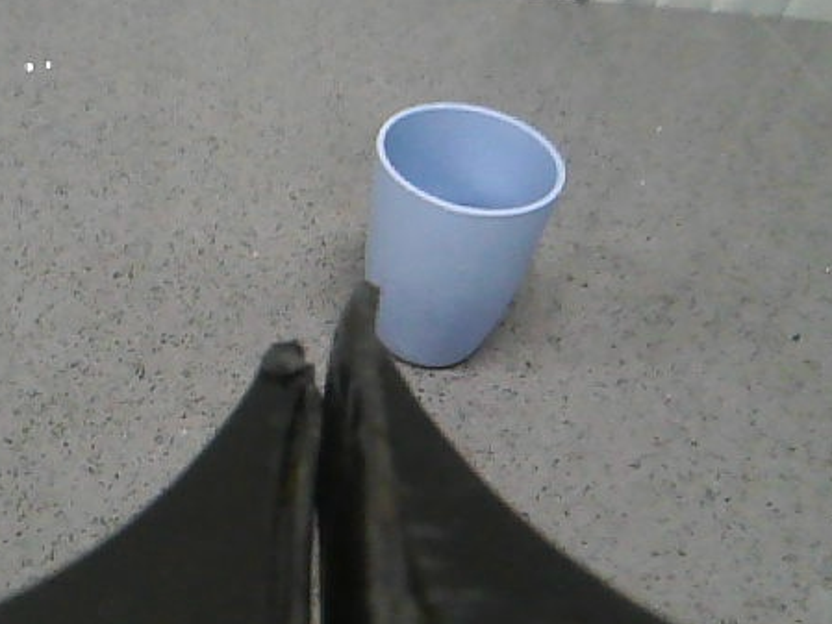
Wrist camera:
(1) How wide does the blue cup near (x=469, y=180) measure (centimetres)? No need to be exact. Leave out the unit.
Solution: 7
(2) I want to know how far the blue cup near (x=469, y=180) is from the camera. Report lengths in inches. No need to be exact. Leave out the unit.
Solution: 17
